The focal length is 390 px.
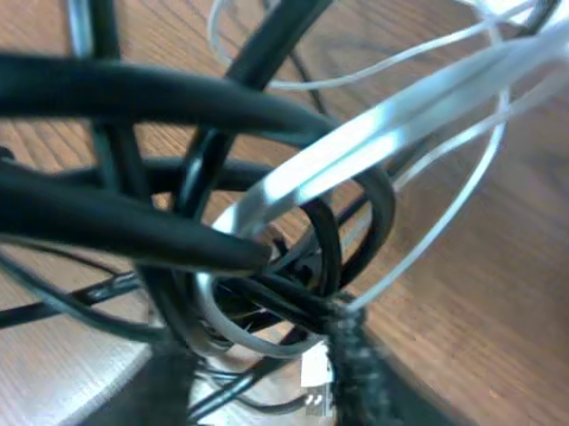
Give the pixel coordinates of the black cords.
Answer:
(61, 94)

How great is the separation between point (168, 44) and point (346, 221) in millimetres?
242

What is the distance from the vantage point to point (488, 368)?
254 millimetres

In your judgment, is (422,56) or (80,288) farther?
(422,56)

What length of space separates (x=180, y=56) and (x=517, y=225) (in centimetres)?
31.5

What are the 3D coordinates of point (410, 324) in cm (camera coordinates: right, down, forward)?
(8.5, 7.6, 26.6)

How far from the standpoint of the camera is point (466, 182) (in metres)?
0.293

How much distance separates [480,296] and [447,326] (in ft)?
0.101

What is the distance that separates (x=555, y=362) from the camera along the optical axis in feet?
0.828

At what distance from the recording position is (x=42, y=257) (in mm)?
306

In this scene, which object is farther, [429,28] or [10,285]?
[429,28]

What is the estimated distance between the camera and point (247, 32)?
35.7cm

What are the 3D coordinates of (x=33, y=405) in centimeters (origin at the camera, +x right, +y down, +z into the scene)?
(-18.6, 14.3, 27.0)

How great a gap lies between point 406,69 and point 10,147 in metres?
0.366

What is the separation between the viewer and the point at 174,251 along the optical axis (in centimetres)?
6.0

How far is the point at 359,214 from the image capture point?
290mm

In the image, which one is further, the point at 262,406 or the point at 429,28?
the point at 429,28

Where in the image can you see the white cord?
[391, 130]

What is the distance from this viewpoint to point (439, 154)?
11.91 inches
